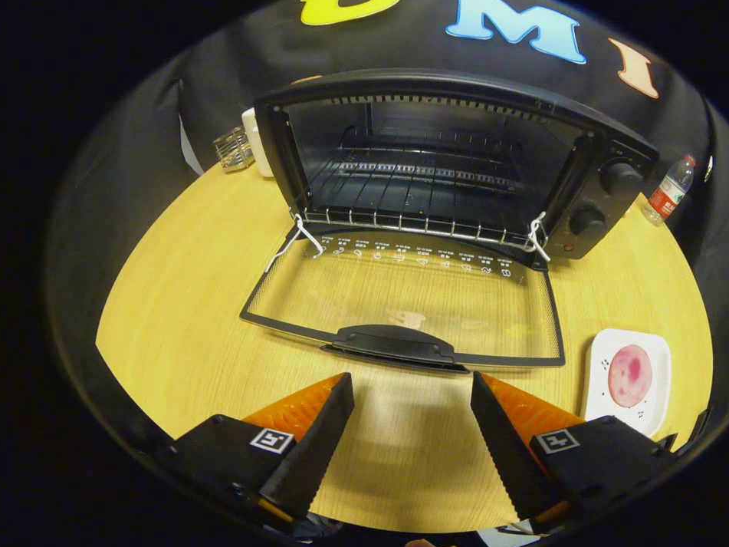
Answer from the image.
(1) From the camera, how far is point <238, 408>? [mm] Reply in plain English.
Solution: From where the picture was taken, point <238, 408> is about 174mm away.
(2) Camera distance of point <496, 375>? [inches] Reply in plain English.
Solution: The distance between the lens and point <496, 375> is 6.6in.
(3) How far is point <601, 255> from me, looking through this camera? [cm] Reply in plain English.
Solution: In this image, the depth of point <601, 255> is roughly 22.4cm.
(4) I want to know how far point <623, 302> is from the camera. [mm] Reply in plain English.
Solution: Point <623, 302> appears at a camera distance of 173mm.
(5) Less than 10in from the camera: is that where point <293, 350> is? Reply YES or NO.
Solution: YES
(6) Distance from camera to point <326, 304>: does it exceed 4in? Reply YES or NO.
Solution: YES
